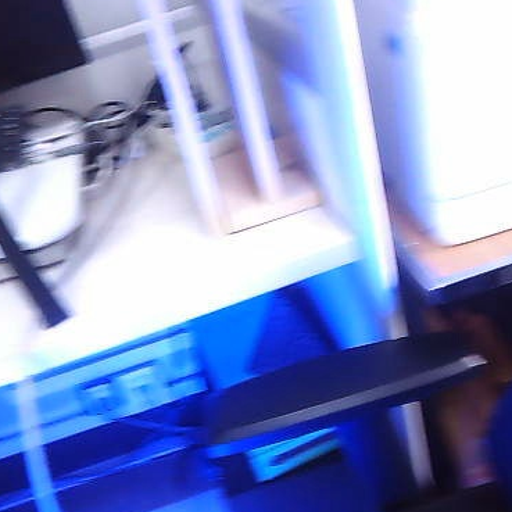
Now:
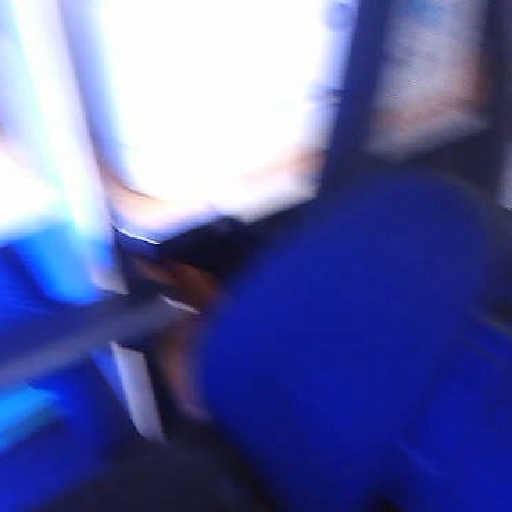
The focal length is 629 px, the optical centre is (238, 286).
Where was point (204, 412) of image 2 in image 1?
[492, 479]
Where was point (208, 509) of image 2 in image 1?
out of view
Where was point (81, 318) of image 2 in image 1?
[371, 361]
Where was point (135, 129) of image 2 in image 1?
[439, 178]
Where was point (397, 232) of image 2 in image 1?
out of view
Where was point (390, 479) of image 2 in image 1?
out of view
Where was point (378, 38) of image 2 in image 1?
out of view
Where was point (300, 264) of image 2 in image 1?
out of view
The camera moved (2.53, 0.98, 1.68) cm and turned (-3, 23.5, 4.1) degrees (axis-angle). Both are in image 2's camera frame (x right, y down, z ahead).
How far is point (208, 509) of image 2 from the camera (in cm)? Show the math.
In image 1: out of view, so can't triangulate
Depth: about 61.0 cm
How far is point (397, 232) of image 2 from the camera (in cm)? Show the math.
In image 1: out of view, so can't triangulate
Depth: about 39.8 cm
